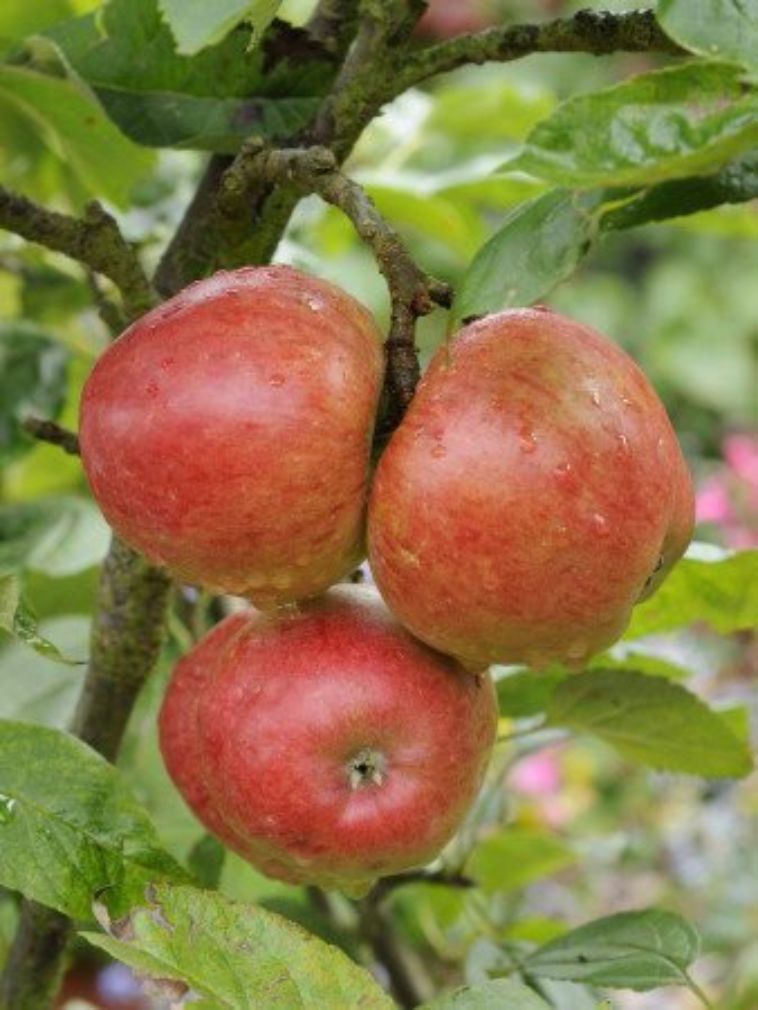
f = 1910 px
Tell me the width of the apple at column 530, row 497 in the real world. 76 millimeters
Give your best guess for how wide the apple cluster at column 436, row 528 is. 126 millimeters
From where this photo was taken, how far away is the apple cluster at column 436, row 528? 403 millimeters
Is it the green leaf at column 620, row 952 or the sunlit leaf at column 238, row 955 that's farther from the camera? The green leaf
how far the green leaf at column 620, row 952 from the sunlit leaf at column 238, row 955 134 millimeters
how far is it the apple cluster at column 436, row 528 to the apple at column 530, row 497 21 millimeters
